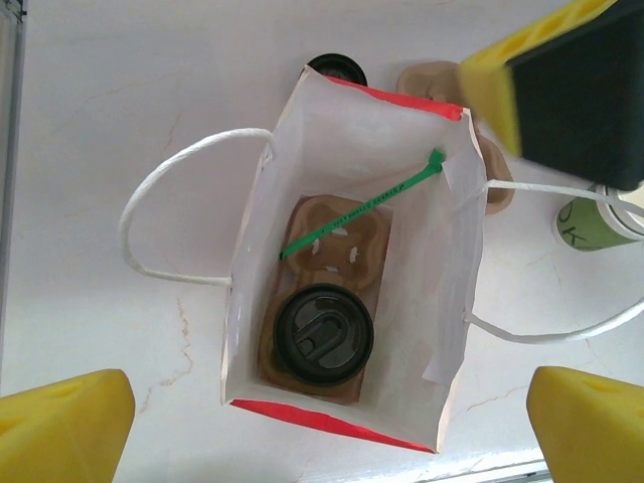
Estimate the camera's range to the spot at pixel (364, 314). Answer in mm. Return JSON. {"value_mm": 354}
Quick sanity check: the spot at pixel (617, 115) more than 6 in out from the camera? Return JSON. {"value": false}
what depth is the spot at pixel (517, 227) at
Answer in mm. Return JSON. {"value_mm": 509}
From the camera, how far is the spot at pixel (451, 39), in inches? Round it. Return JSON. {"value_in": 23}
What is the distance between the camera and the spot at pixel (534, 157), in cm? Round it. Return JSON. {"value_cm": 13}
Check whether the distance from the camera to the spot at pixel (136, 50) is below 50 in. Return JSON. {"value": true}
